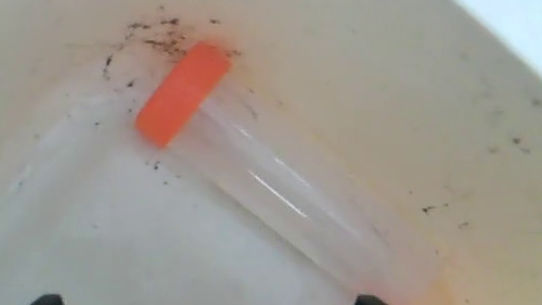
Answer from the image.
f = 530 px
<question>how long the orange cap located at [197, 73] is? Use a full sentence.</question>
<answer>The longest side of the orange cap located at [197, 73] is approximately 35 millimetres.</answer>
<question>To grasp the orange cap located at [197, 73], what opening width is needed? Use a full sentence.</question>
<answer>The estimated width of the orange cap located at [197, 73] is 14 millimetres.</answer>
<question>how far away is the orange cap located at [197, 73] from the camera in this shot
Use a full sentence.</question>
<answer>The distance from the camera to the orange cap located at [197, 73] is 169 millimetres.</answer>
